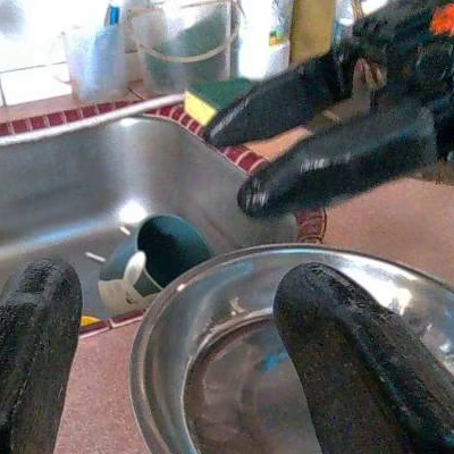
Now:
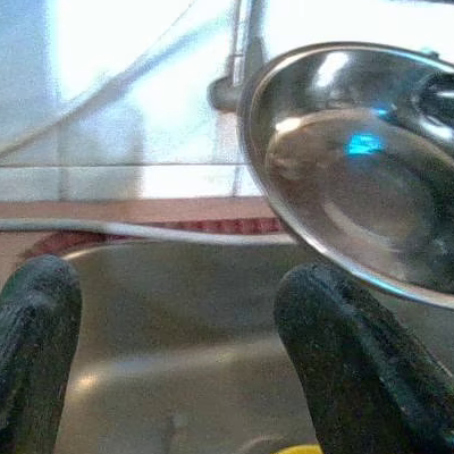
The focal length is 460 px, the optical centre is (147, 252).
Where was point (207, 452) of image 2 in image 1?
out of view
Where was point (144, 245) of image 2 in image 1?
out of view
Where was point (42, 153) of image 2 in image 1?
out of view
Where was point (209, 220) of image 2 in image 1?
out of view
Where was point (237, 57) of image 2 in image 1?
out of view
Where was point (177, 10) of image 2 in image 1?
out of view
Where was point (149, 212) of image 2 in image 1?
out of view
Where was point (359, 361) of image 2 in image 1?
on the gripper
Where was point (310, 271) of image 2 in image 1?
on the gripper
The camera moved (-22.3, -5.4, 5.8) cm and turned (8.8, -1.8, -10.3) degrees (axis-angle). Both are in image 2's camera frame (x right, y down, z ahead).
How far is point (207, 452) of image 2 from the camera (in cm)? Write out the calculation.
In image 1: out of view, so can't triangulate
Estimated depth ≈ 39.5 cm
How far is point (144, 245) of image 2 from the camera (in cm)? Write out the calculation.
In image 1: out of view, so can't triangulate
Estimated depth ≈ 41.5 cm
